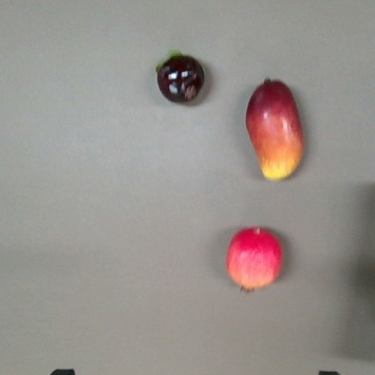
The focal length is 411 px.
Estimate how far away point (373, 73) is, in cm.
51.8
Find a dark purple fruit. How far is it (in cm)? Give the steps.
Position in the image: (182, 80)
Opposite edges: (156, 79), (204, 79)
Apparent size = 204 - 156 = 48 px
True size ≈ 6.0 cm
Distance = focal length × true size / apparent size = 411 × 6.0 / 48 = 51.4 cm
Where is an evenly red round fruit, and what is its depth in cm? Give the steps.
Position in the image: (255, 258)
Opposite edges: (255, 227), (255, 289)
Apparent size = 289 - 227 = 62 px
True size ≈ 7.9 cm
Distance = focal length × true size / apparent size = 411 × 7.9 / 62 = 52.4 cm
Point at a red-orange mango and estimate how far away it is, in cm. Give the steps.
Position in the image: (275, 128)
Opposite edges: (263, 82), (287, 177)
Apparent size = √((287 - 263)² + (177 - 82)²) = 98 px
True size ≈ 12.1 cm
Distance = focal length × true size / apparent size = 411 × 12.1 / 98 = 50.7 cm
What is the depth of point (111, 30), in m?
0.558
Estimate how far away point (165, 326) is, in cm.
62.5
